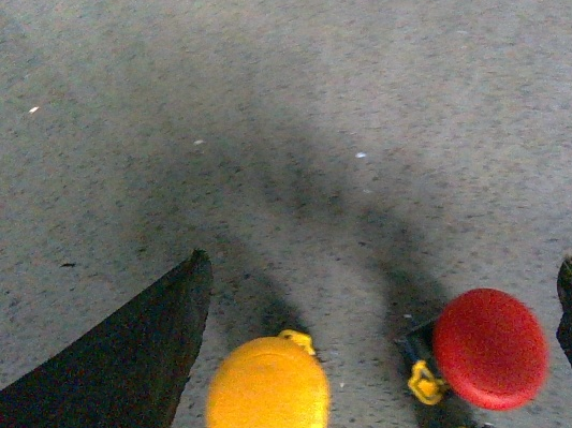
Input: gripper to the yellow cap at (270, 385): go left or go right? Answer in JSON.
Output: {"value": "left"}
